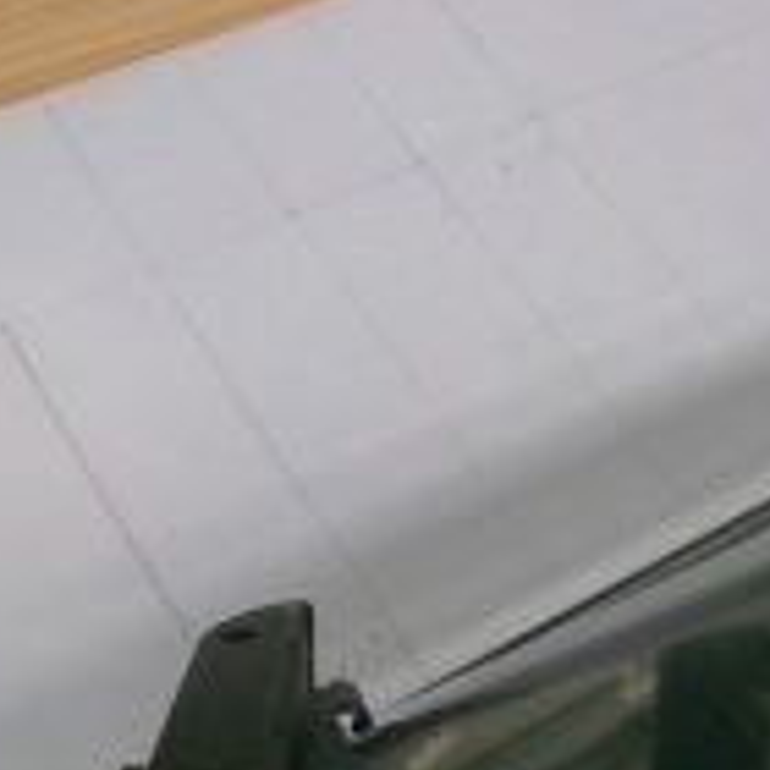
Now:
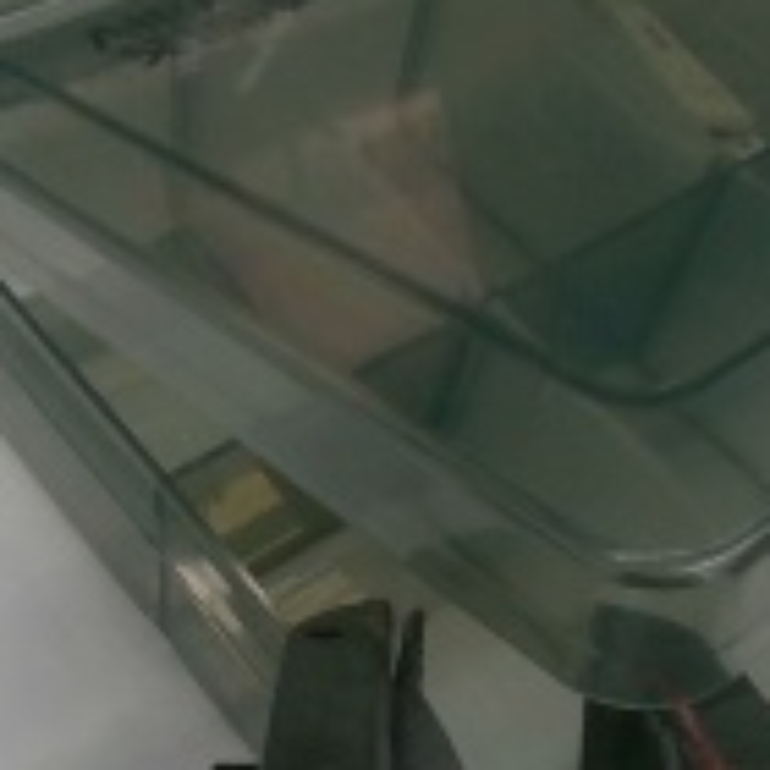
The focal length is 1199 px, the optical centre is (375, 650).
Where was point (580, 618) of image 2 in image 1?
moved
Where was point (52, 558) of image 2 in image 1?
out of view
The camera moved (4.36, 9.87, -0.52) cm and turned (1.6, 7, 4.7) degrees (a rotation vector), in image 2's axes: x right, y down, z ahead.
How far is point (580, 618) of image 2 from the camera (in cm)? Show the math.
Same point in image 1: it moved, so can't triangulate
Depth ≈ 8.8 cm
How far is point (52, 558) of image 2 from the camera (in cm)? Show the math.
Same point in image 1: out of view, so can't triangulate
Depth ≈ 16.9 cm
